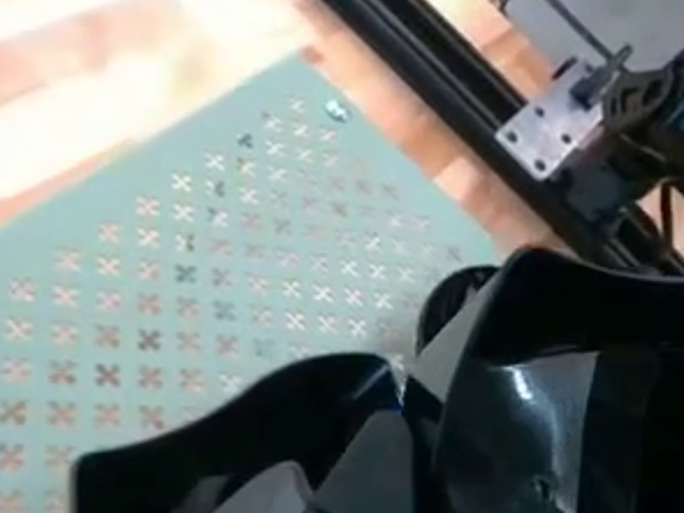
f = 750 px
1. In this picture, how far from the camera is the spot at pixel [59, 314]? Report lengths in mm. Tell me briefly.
About 198 mm from the camera.
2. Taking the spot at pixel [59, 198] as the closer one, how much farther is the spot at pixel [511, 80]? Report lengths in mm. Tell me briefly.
Looks like 434 mm.
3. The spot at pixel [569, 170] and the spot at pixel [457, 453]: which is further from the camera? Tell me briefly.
I'd go with the spot at pixel [569, 170].
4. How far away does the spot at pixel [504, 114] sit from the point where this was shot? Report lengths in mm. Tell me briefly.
Close to 599 mm.
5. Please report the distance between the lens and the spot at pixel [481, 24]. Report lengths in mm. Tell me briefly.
Maybe 677 mm.
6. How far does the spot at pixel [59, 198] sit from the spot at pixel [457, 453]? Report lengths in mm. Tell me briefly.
roughly 164 mm
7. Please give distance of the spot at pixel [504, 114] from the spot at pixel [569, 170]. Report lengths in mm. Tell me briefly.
roughly 74 mm
